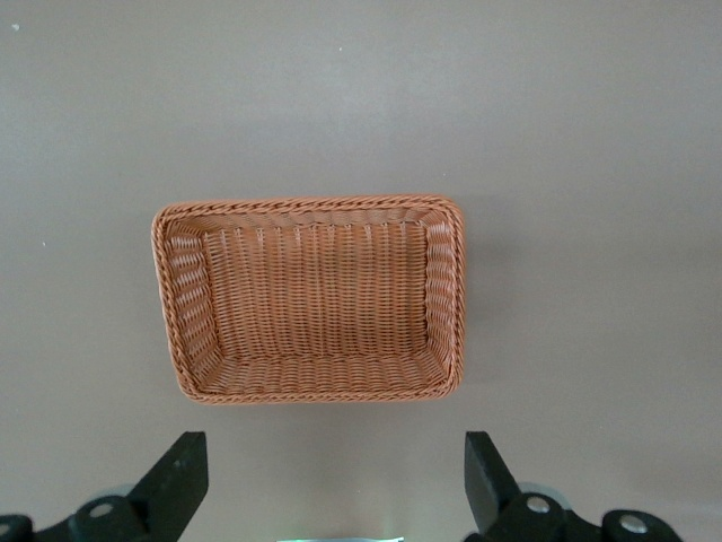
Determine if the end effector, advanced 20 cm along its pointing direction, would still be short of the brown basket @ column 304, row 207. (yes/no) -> yes
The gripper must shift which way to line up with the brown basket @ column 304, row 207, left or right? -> left
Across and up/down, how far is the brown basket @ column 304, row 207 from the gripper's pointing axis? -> 5.5 cm left; 10.8 cm up
